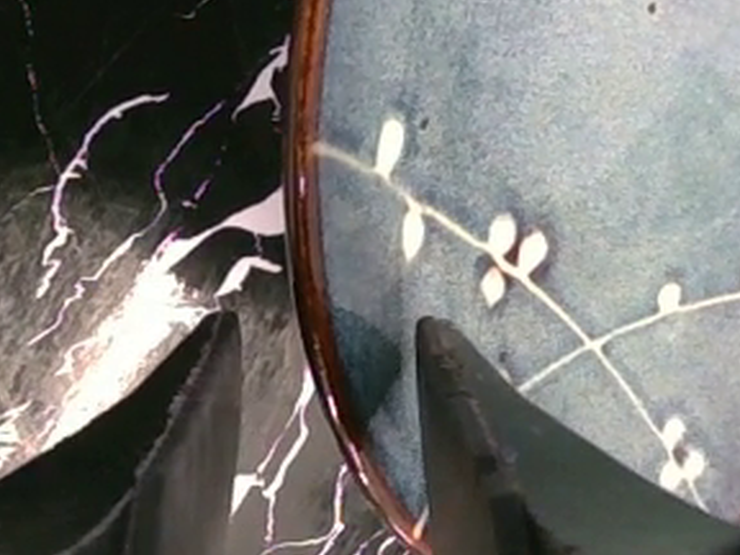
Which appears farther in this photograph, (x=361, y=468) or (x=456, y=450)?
(x=361, y=468)

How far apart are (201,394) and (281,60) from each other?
87 millimetres

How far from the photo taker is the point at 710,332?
0.227m

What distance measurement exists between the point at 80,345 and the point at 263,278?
1.47 inches

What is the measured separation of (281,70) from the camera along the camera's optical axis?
0.585 ft

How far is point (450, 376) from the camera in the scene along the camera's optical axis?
0.114 metres

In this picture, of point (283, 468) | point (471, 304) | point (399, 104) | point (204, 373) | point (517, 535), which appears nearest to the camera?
point (517, 535)

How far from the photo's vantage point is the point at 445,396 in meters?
0.109

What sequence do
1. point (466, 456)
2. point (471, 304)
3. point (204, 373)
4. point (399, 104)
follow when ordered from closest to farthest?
point (466, 456), point (204, 373), point (399, 104), point (471, 304)

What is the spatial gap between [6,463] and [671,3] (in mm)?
150

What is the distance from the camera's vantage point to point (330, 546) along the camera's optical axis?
0.804 feet

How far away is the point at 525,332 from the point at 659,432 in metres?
0.053

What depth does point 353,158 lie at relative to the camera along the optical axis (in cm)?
14.6

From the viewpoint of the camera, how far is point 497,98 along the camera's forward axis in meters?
0.167

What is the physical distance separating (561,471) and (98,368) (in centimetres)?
11.7

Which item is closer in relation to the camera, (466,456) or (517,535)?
(517,535)

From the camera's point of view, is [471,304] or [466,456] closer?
[466,456]

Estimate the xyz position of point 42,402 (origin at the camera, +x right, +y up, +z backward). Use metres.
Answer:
(-0.059, -0.022, -0.180)

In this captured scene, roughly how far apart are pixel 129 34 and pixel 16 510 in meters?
0.100

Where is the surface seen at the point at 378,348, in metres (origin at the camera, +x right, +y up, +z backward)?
(0.001, -0.011, -0.159)

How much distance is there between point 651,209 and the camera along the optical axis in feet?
0.674

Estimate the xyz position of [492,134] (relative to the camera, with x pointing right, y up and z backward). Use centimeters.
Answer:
(2.1, 2.4, -16.9)

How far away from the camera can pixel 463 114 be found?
16.3 cm
